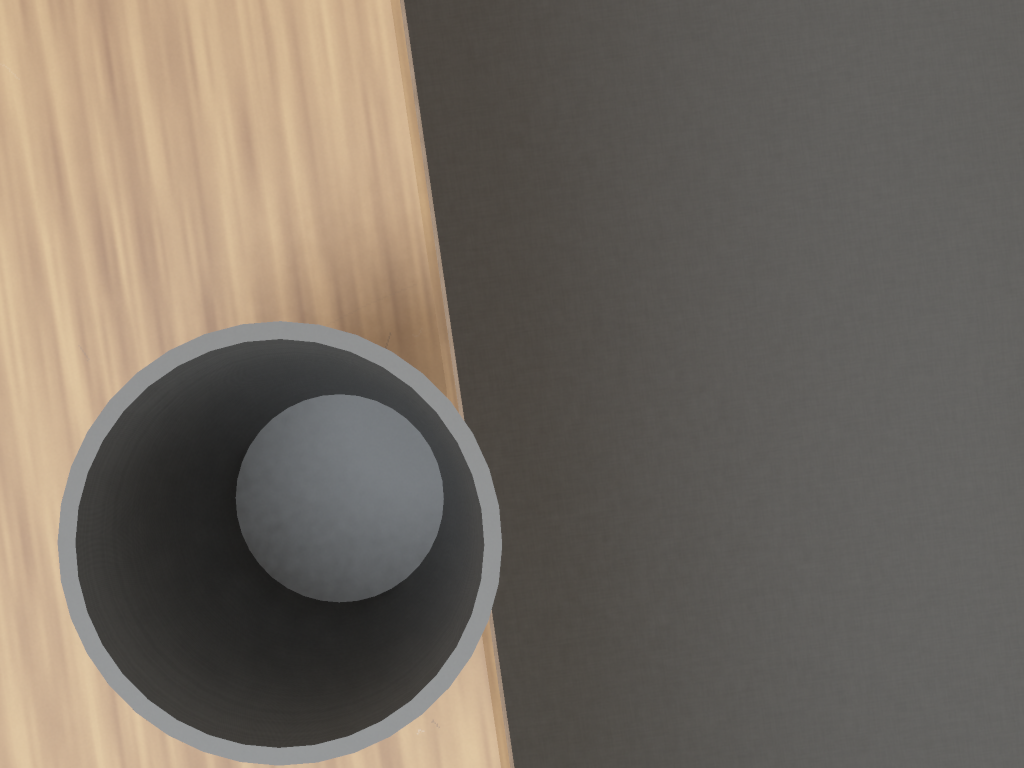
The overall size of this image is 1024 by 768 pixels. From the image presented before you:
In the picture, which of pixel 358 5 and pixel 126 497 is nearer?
pixel 126 497

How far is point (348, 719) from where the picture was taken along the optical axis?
334 mm

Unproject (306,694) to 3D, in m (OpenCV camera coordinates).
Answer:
(-0.038, 0.057, 0.356)

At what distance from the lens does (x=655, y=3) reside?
3.727 feet

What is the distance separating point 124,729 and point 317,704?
0.10 meters

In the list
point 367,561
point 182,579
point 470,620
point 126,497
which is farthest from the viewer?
point 367,561

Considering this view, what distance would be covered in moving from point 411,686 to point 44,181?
0.17 meters

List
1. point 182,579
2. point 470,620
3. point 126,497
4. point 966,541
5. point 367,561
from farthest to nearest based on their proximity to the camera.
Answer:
point 966,541 → point 367,561 → point 182,579 → point 126,497 → point 470,620

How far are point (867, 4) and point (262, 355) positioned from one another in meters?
0.86

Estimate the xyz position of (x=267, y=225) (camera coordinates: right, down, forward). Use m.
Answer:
(-0.055, -0.036, 0.432)

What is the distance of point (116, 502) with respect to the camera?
0.34 meters

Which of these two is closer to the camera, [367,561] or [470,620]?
[470,620]

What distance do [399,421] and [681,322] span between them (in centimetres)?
72.2

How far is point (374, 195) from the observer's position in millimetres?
432

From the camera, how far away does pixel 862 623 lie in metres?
1.14

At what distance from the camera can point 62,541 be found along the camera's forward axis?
0.32m

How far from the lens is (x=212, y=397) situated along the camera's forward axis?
0.37m

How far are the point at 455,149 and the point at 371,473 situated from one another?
2.384ft

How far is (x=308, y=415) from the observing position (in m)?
0.43

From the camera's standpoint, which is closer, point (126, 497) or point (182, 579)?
point (126, 497)

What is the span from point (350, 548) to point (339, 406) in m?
0.03

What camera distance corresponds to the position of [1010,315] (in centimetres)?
113.7

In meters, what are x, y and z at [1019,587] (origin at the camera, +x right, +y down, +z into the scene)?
(0.300, 0.120, 1.139)
